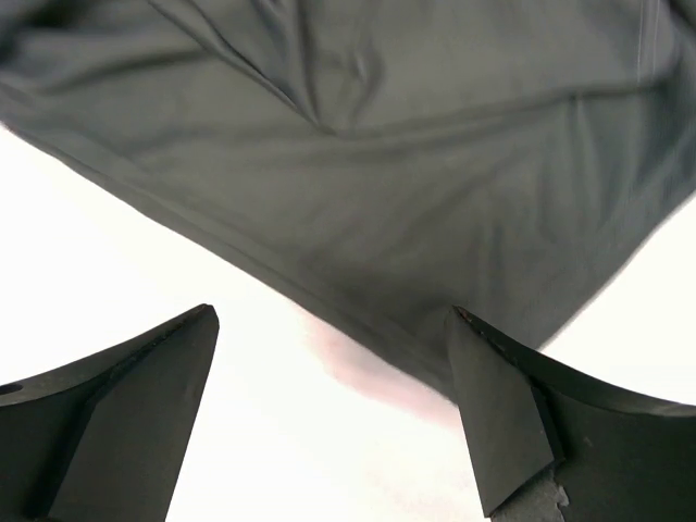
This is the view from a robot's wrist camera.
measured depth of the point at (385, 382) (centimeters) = 28
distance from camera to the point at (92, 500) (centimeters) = 8
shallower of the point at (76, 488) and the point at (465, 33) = point at (76, 488)
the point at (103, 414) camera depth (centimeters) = 8
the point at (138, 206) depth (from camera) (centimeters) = 27
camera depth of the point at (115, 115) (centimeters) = 25
